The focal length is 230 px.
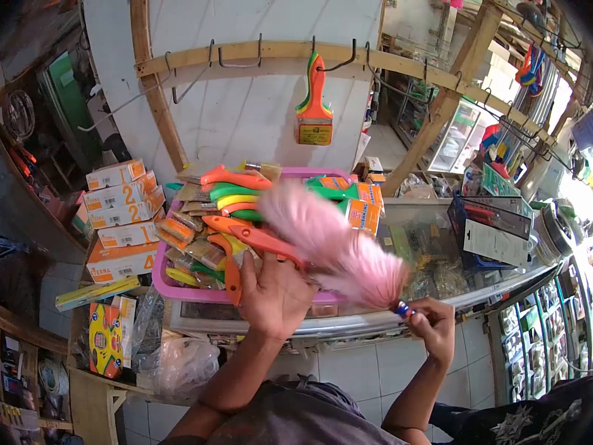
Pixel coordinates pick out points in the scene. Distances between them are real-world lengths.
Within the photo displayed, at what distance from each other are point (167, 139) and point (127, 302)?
0.464 metres

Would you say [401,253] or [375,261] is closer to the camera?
[375,261]

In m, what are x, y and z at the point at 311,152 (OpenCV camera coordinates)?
(0.043, -0.194, 0.609)

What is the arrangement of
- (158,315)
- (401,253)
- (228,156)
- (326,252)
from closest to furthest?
1. (326,252)
2. (158,315)
3. (228,156)
4. (401,253)

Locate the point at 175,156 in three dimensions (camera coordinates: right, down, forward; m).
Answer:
(-0.332, -0.185, 0.549)

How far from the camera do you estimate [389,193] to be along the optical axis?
0.744 metres

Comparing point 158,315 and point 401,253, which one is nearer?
point 158,315

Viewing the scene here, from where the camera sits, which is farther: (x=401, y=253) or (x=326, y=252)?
(x=401, y=253)

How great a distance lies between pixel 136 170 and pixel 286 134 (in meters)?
0.430

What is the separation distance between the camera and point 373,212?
0.418m

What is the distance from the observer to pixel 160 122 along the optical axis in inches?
18.32

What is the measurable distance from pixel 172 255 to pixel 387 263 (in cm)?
36.3

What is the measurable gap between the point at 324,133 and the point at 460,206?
47.1 centimetres

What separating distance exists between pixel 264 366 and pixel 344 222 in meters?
0.248

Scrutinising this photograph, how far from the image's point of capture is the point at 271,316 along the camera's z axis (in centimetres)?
27.9

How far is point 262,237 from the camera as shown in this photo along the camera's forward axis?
304 mm

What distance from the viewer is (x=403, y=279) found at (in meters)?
0.309

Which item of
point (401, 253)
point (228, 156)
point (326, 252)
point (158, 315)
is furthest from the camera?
point (401, 253)

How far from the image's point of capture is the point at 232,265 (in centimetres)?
36.0

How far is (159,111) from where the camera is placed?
43.9 cm

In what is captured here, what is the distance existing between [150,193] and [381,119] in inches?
127.23

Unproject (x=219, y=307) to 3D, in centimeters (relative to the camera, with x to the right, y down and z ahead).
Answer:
(-17.4, 19.1, 47.1)

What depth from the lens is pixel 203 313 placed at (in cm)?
45.9
